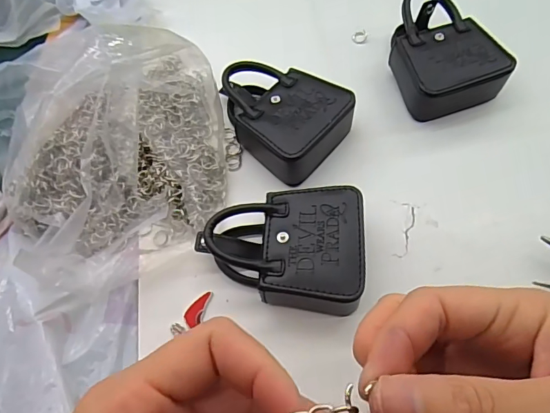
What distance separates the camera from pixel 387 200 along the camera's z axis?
315 mm

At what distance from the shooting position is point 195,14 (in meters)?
0.414

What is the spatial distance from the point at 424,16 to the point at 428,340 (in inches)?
11.87

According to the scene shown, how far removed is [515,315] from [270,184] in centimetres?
20.9

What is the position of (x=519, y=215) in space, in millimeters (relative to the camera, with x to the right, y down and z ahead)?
(170, 6, 304)

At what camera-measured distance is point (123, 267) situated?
0.995ft

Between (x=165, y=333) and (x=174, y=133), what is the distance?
14.9cm

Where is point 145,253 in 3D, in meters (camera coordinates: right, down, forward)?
(-0.091, 0.033, 0.308)

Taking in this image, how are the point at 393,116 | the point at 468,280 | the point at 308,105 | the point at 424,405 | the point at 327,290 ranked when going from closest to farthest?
the point at 424,405, the point at 327,290, the point at 468,280, the point at 308,105, the point at 393,116

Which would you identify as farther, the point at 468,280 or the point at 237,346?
the point at 468,280

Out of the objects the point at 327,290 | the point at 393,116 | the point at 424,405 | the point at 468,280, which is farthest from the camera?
the point at 393,116

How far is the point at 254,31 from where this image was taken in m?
0.409

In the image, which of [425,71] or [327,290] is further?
[425,71]

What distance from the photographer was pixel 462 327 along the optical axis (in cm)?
14.5

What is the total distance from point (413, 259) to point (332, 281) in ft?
0.233

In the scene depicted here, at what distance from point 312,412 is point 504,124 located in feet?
1.015

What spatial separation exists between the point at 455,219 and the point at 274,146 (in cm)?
13.6

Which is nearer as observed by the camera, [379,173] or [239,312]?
[239,312]

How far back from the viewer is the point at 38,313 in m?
0.268

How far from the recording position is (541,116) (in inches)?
13.54

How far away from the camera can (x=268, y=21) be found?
16.33 inches

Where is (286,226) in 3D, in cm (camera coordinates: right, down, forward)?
(0.7, 1.2, 27.6)

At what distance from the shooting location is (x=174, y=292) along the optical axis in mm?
294
